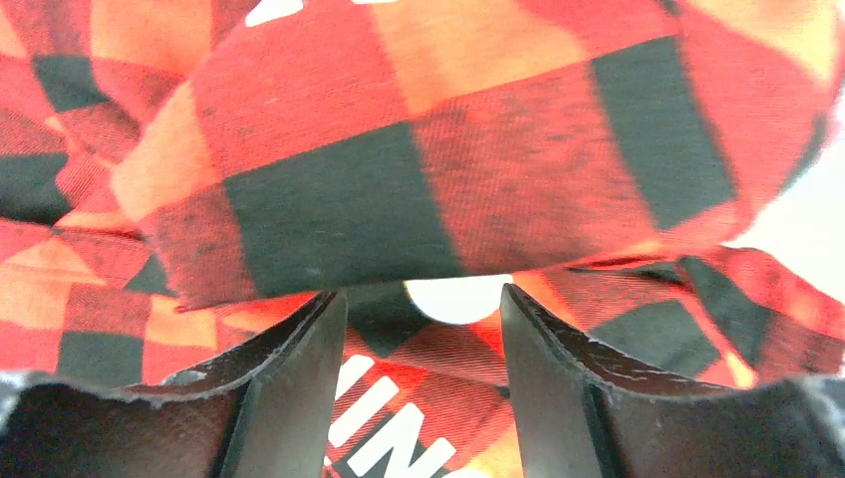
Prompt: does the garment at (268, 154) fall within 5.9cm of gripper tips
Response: no

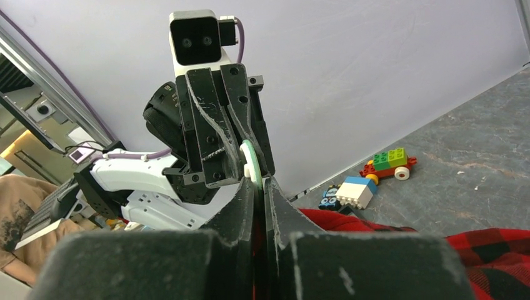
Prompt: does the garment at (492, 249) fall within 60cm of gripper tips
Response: yes

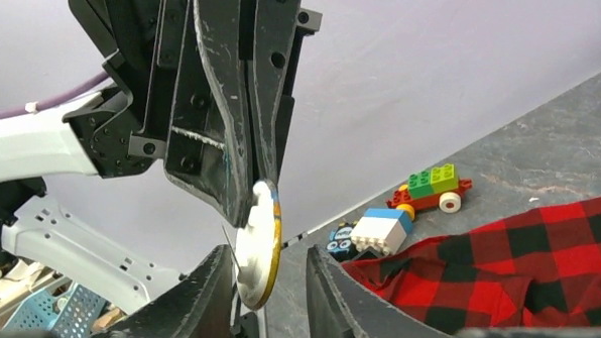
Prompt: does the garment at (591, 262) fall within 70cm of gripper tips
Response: yes

